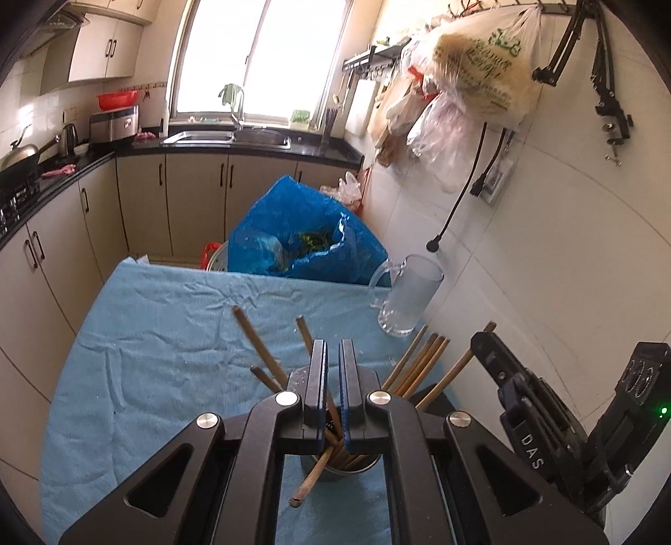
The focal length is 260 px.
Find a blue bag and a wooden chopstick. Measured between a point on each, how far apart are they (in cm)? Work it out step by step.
Blue bag: pixel (264, 245), depth ≈ 71.8 cm
Wooden chopstick: pixel (392, 377), depth ≈ 25.3 cm
Gap in the image plane ≈ 33.0 cm
Depth gap = 71.8 - 25.3 = 46.5 cm
Distance = √(gap in the image plane² + depth gap²) = √(33.0² + 46.5²) = 57.0 cm
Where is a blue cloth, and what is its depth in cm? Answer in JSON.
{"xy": [162, 352], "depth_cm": 33.5}
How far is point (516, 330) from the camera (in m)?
0.410
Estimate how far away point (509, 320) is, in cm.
43.1
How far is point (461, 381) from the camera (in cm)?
54.2
